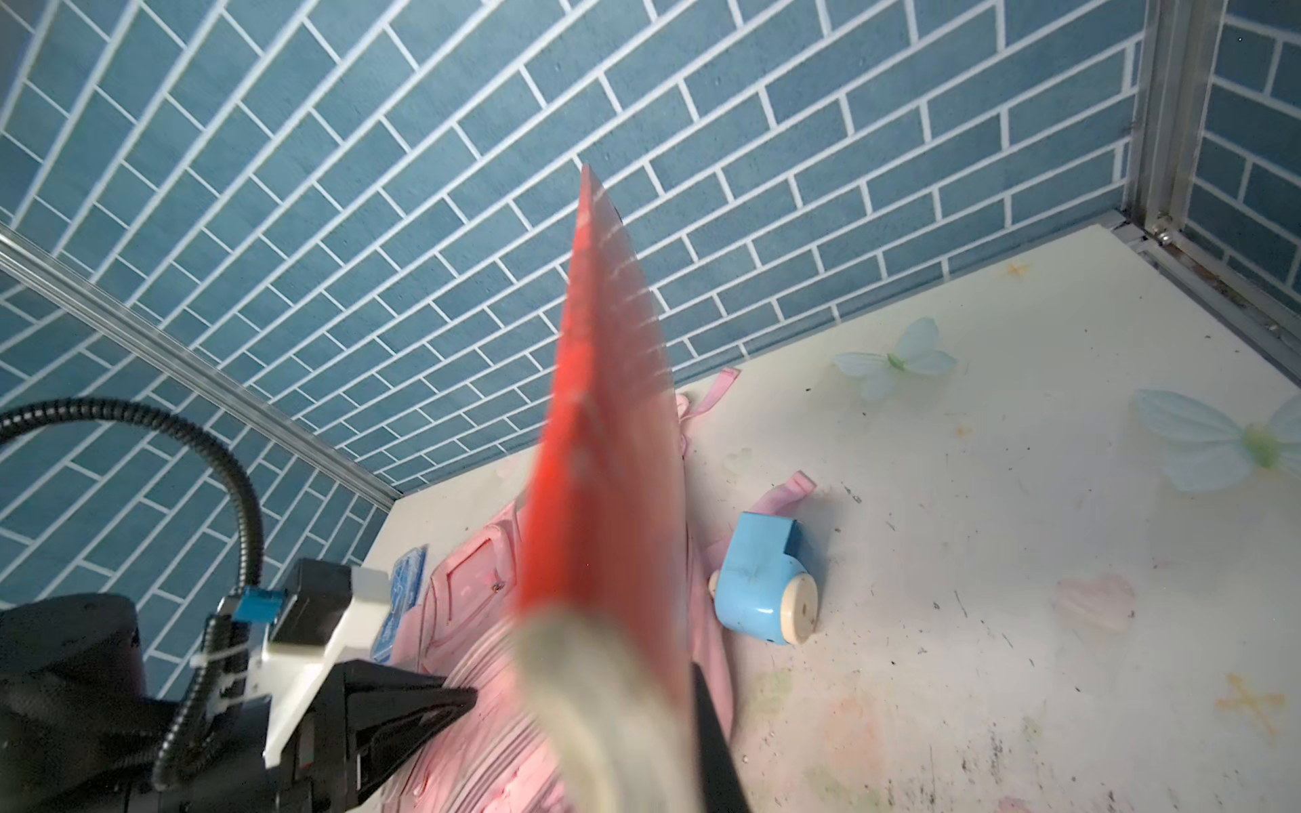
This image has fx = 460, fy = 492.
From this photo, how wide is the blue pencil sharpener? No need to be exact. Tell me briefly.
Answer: The width of the blue pencil sharpener is 0.07 m.
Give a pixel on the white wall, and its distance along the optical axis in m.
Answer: I don't see the white wall anywhere in the frame.
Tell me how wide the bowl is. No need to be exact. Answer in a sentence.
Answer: I'd need a view that shows the bowl, and this one doesn't.
